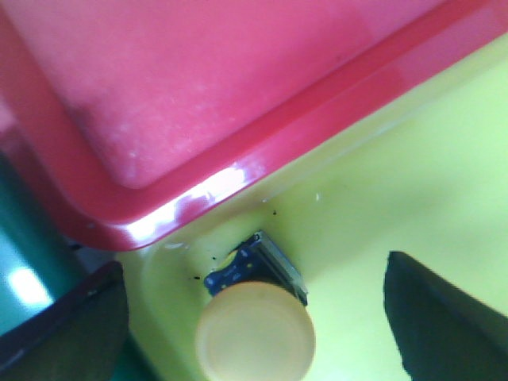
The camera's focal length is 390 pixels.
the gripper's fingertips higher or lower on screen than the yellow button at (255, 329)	higher
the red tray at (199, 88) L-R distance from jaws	left 26 mm
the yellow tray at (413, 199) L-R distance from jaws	right 76 mm
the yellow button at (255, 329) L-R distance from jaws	left 1 mm
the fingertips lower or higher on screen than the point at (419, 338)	higher
